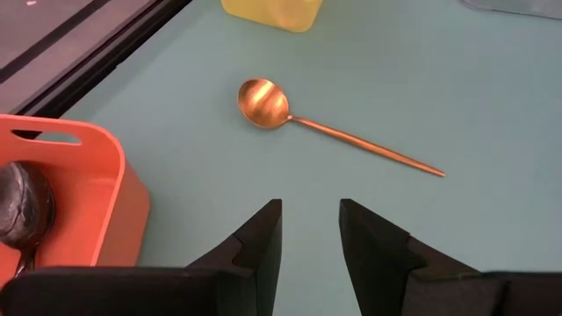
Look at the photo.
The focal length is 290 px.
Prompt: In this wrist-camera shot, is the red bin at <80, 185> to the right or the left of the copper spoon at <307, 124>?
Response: left

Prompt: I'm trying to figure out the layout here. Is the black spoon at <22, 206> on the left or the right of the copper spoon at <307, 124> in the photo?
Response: left

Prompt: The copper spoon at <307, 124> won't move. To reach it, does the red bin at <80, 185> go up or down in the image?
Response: up

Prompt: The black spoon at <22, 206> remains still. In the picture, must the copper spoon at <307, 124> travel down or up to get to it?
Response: down

